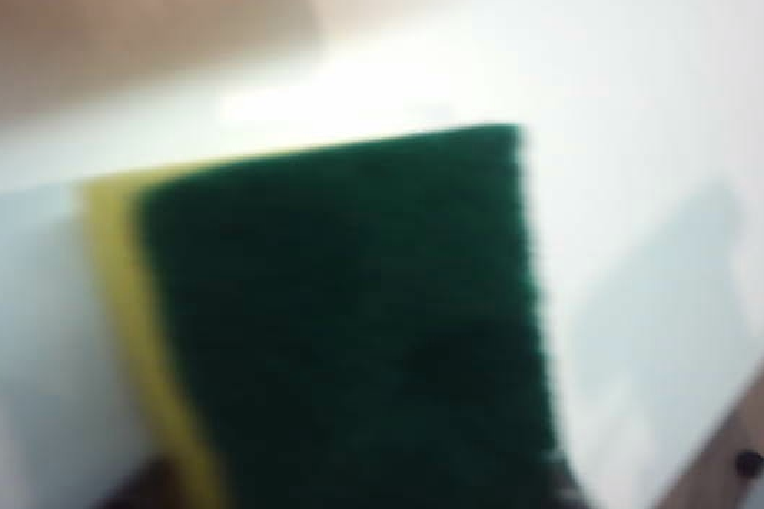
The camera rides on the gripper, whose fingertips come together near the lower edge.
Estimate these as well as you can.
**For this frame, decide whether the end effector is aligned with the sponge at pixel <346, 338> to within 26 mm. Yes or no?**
Yes.

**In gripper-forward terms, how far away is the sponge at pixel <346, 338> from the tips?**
Roughly 14 mm.

